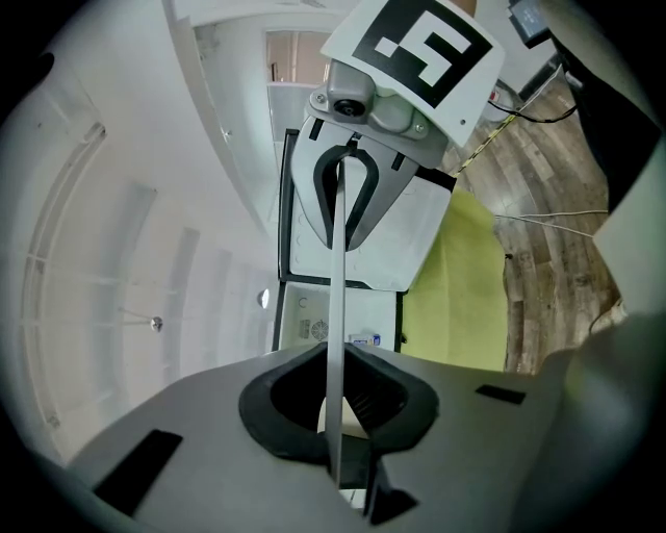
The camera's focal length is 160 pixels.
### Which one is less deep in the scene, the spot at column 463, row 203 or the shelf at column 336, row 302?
the shelf at column 336, row 302

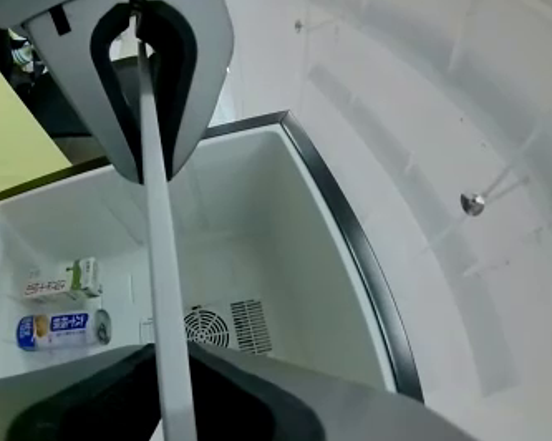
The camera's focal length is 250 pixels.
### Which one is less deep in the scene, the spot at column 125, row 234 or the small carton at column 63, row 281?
the small carton at column 63, row 281

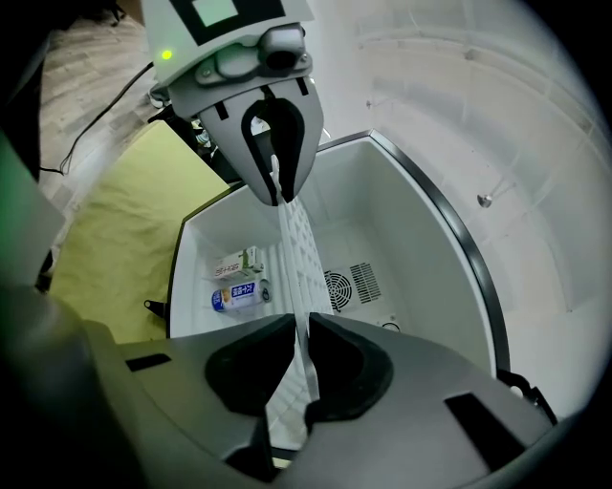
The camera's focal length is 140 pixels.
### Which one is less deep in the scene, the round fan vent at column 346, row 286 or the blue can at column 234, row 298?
the blue can

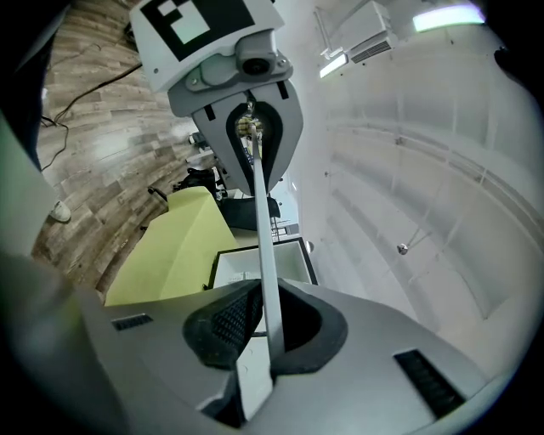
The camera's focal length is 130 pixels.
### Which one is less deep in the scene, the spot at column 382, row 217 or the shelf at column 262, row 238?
the shelf at column 262, row 238

